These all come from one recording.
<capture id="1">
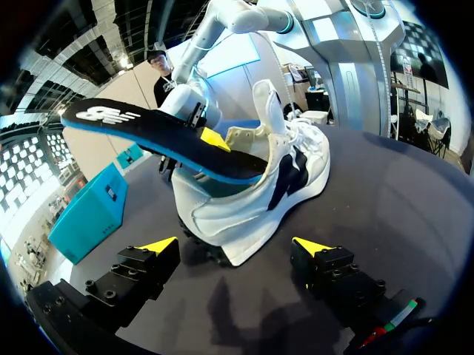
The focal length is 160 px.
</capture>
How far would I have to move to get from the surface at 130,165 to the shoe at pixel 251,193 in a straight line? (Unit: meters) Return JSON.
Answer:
{"estimate_m": 1.699}
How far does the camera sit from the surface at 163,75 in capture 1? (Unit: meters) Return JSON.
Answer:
{"estimate_m": 1.297}
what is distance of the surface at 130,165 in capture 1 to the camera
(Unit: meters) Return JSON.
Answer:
{"estimate_m": 1.401}
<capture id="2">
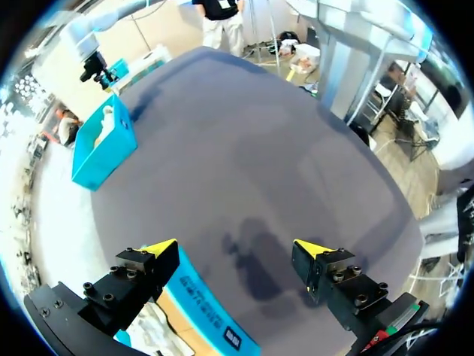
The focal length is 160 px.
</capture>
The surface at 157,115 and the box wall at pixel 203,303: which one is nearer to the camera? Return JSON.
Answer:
{"estimate": "box wall at pixel 203,303"}
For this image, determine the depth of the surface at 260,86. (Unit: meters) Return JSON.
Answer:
{"estimate_m": 0.545}
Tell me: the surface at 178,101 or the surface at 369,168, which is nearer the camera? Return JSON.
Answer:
{"estimate": "surface at 369,168"}
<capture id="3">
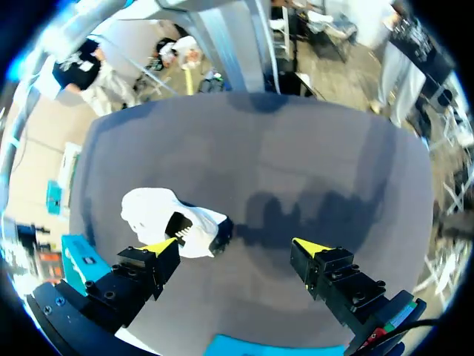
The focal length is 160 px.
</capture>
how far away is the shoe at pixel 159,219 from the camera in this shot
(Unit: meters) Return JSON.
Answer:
{"estimate_m": 0.247}
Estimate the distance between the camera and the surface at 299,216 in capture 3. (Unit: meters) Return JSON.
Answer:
{"estimate_m": 0.287}
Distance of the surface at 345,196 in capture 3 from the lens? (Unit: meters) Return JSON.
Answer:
{"estimate_m": 0.270}
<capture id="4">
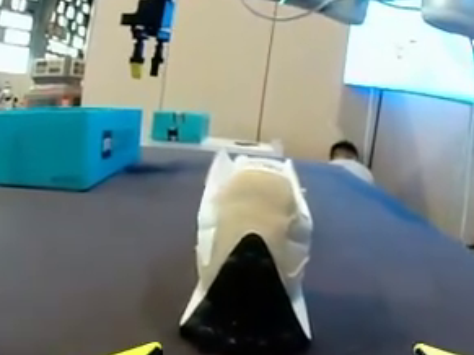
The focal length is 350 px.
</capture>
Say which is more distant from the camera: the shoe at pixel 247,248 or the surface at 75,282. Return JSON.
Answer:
{"estimate": "surface at 75,282"}
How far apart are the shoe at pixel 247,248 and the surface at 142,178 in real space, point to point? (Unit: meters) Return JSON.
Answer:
{"estimate_m": 0.551}
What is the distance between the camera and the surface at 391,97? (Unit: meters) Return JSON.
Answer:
{"estimate_m": 2.241}
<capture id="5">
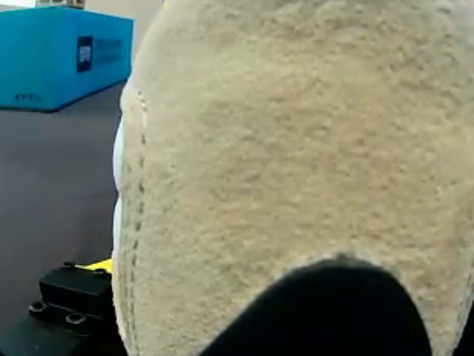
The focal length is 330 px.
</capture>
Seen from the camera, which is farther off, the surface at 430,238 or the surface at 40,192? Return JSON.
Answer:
{"estimate": "surface at 40,192"}
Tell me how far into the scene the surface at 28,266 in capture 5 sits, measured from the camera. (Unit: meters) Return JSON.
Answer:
{"estimate_m": 0.133}
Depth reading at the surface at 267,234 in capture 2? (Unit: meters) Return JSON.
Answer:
{"estimate_m": 0.353}
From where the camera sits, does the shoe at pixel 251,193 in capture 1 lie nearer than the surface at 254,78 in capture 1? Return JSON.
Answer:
{"estimate": true}
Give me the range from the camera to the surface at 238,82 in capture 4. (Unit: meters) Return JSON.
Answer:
{"estimate_m": 2.459}
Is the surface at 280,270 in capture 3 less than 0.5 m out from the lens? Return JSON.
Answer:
{"estimate": true}
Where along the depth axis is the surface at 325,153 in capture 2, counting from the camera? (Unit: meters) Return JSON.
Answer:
{"estimate_m": 0.406}
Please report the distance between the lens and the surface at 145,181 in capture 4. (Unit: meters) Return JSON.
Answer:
{"estimate_m": 0.686}
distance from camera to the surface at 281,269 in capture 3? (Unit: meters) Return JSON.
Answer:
{"estimate_m": 0.272}
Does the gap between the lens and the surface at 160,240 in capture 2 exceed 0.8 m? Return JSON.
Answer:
{"estimate": false}
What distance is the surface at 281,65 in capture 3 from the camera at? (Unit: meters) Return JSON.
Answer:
{"estimate_m": 0.896}
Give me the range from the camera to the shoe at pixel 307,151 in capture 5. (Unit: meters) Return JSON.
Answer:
{"estimate_m": 0.045}
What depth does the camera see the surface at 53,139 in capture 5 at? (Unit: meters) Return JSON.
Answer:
{"estimate_m": 0.295}
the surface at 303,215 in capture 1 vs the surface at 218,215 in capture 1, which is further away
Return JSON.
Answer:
{"estimate": "surface at 303,215 in capture 1"}
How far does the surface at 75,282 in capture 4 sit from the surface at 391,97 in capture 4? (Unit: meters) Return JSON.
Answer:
{"estimate_m": 2.414}
